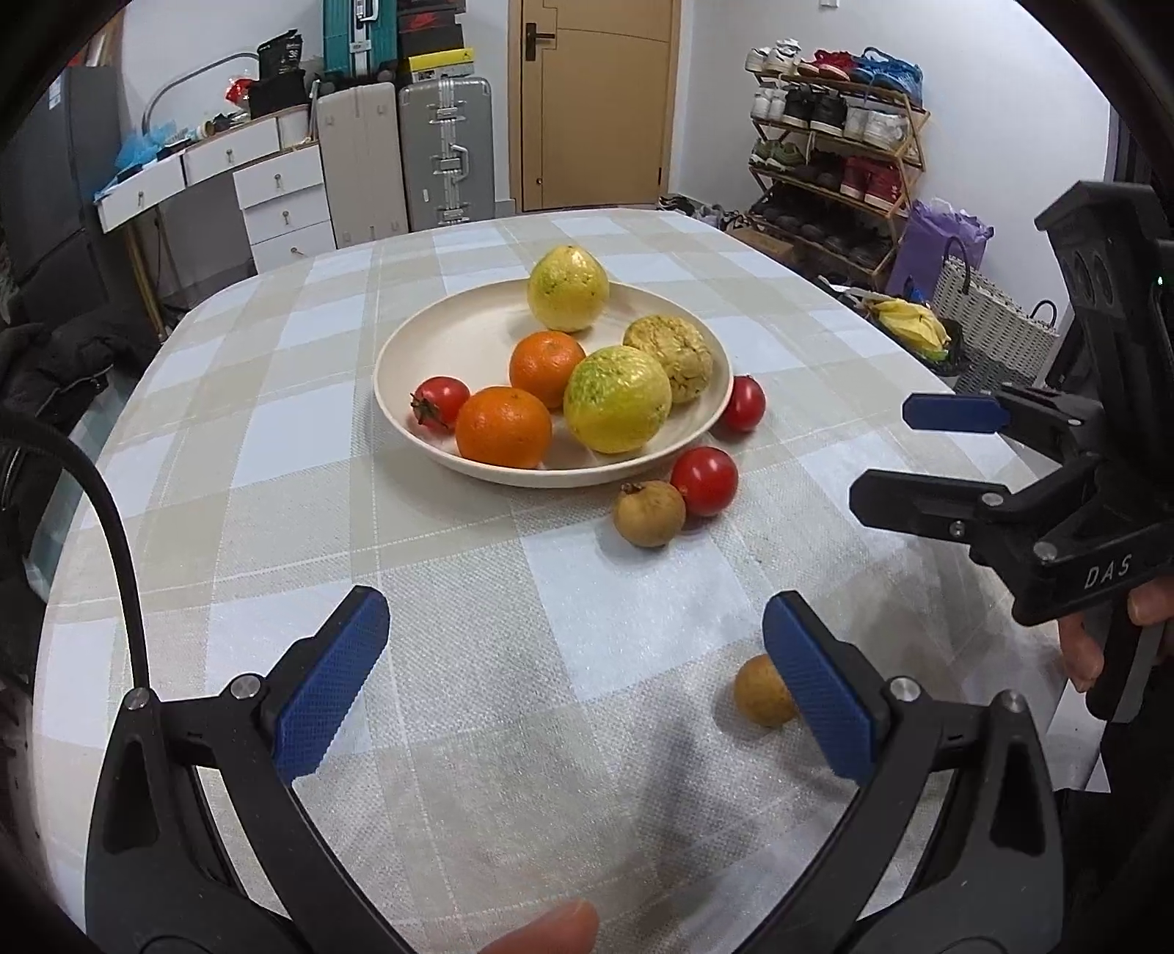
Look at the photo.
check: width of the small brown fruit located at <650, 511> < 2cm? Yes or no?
no

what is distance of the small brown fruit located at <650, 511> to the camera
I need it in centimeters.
about 20.2cm

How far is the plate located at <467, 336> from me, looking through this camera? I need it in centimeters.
about 32.9cm

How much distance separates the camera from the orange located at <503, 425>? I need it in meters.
about 0.228m

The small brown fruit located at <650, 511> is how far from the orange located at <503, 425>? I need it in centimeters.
about 8.6cm

